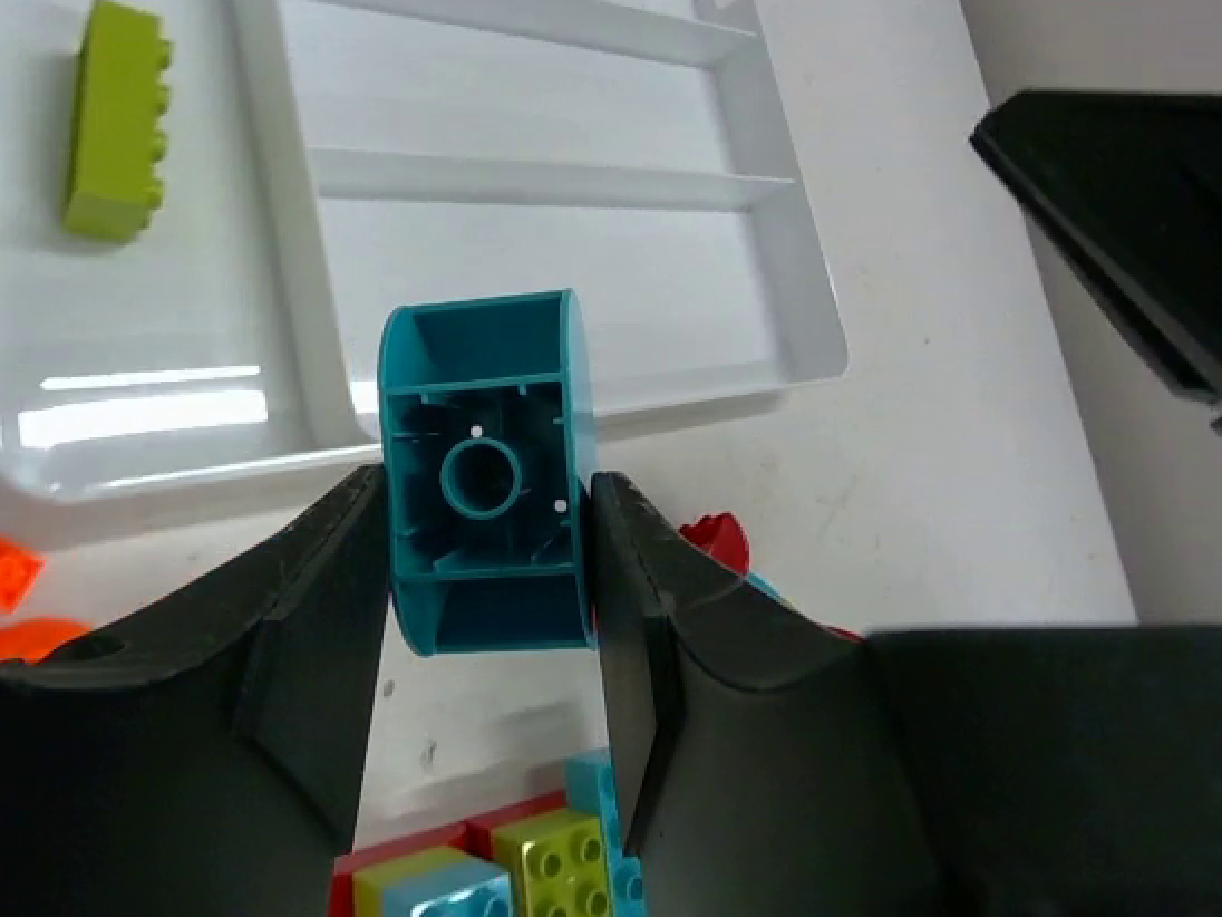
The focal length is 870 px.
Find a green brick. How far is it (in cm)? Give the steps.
Location: (121, 97)
Endpoints: (109, 240), (132, 7)
Span in the image = sqrt((132 - 109)**2 + (240 - 7)**2) = 234 px
Physical span ~ 7.0 cm
Distance from the camera = focal length * physical span / span in the image = 870 * 7.0 / 234 = 26.0 cm
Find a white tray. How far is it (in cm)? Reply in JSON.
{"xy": [462, 74], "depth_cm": 36.6}
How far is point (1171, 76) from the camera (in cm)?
60.0
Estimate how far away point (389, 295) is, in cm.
32.3
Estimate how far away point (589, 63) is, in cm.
41.2
